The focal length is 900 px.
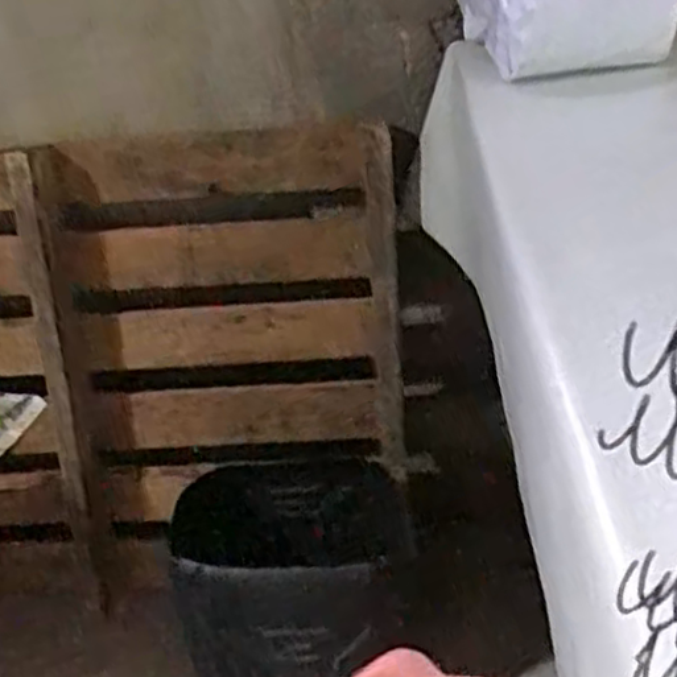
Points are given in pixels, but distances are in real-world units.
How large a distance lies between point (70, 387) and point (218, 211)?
1.120ft

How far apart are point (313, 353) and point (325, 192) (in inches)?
9.09

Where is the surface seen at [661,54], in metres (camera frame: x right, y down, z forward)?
(0.349, -0.307, 0.978)

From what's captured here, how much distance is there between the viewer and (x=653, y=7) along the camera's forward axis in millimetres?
940

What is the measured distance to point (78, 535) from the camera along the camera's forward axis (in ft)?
4.549

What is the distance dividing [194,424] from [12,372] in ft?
0.882

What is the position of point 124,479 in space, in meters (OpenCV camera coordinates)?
(-0.322, 0.212, 1.357)

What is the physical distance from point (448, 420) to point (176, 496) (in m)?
0.436

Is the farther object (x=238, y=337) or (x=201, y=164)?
(x=238, y=337)

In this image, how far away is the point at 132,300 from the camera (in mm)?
1260

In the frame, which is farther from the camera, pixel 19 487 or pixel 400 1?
pixel 19 487

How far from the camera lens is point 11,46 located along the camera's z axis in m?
1.071

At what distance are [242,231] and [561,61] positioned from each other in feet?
1.526

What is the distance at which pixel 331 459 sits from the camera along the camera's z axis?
1.326 meters

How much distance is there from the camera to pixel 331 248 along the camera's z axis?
1.183 m

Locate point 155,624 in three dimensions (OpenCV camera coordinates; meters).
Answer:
(-0.280, 0.436, 1.379)

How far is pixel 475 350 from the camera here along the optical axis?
134.5 cm

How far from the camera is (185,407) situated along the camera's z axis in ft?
4.282

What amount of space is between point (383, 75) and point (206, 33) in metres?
0.246

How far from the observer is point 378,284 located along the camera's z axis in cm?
118.7
